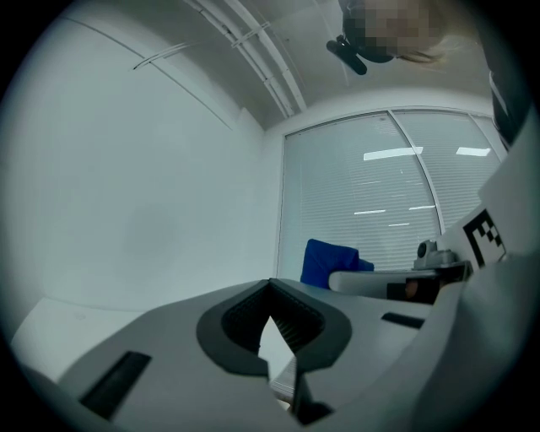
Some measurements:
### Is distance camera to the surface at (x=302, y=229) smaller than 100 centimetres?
yes

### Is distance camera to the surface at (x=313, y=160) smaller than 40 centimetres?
no

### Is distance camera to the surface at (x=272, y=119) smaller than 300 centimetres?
yes

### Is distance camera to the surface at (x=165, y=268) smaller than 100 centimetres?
yes

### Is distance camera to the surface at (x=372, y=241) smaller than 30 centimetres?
no

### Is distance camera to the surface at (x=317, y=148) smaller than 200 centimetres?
yes

